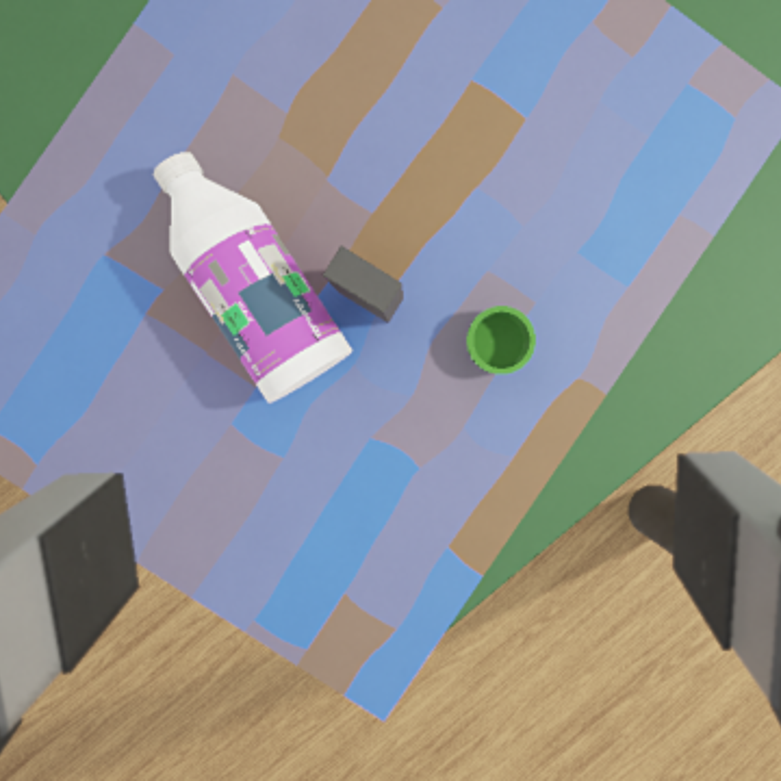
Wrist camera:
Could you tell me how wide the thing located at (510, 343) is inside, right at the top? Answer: Approx. 1.6 inches
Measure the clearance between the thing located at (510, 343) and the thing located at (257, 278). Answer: Approx. 3.3 inches
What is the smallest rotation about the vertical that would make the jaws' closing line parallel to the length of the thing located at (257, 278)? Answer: Approx. 59 deg
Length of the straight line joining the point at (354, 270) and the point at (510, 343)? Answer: Approx. 6.2 inches
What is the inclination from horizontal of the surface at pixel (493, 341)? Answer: Approx. 0 deg
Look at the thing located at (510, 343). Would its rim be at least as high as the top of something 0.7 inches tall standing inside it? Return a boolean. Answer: True
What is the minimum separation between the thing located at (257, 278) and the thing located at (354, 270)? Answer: Approx. 0.5 inches
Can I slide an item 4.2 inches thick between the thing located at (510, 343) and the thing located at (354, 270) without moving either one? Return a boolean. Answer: False
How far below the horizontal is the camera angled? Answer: Approx. 88 deg
